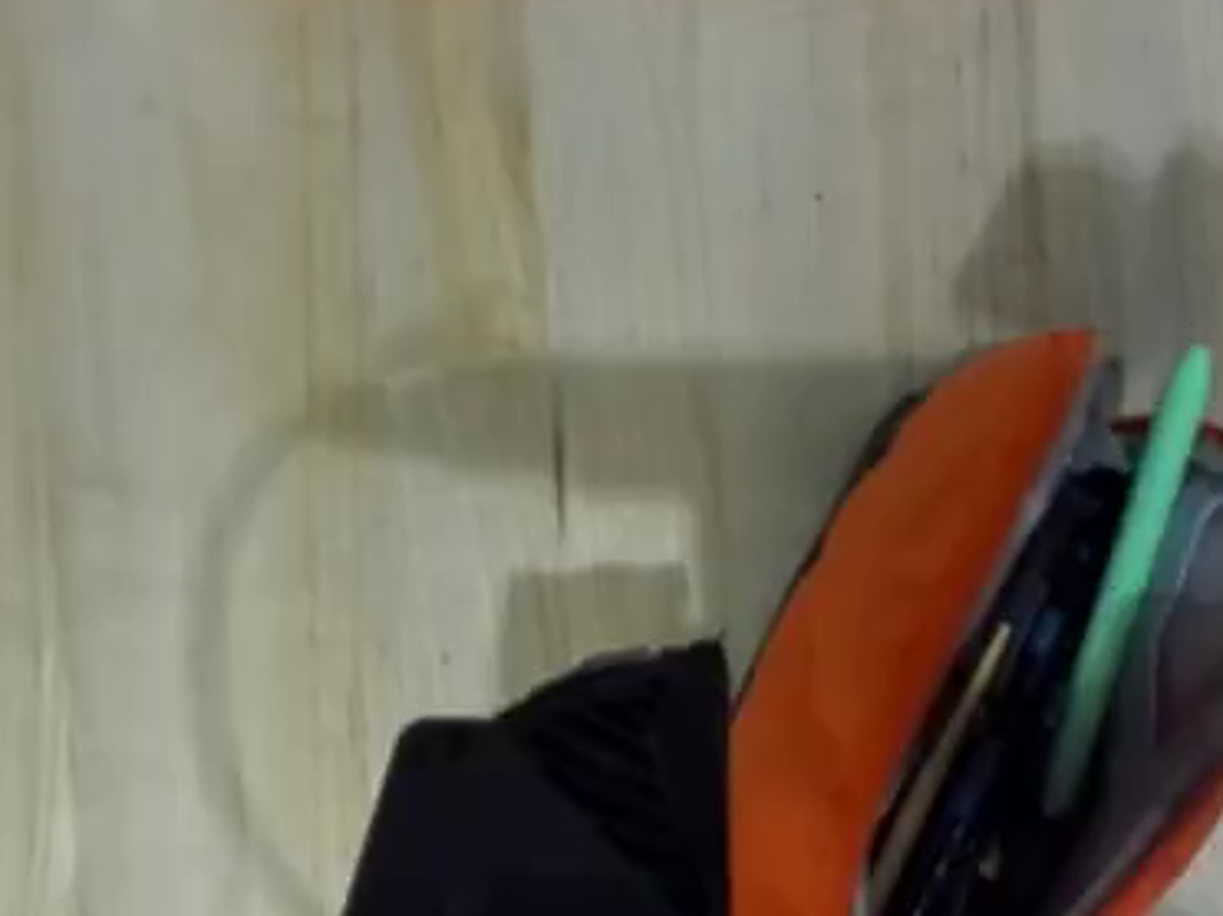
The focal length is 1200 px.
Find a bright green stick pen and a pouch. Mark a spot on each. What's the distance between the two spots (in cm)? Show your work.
Bright green stick pen: pixel (1135, 558), depth ≈ 27.8 cm
Pouch: pixel (1010, 693), depth ≈ 28.7 cm
Difference in the image plane ≈ 4.2 cm
Depth difference = 28.7 - 27.8 = 0.9 cm
Distance = √(difference in the image plane² + depth difference²) = √(4.2² + 0.9²) = 4.3 cm
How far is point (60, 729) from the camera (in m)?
0.325
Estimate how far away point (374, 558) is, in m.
0.324
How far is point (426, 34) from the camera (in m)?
0.319
